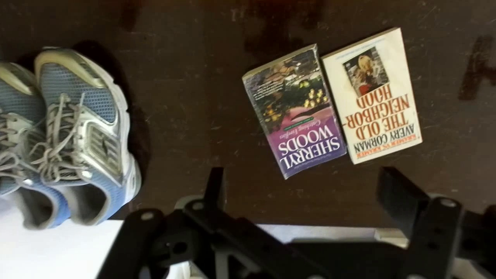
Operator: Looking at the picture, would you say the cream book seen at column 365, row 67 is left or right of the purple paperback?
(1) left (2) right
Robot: 2
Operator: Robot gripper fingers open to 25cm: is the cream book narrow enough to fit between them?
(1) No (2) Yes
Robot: 2
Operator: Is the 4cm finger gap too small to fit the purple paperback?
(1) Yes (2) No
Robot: 1
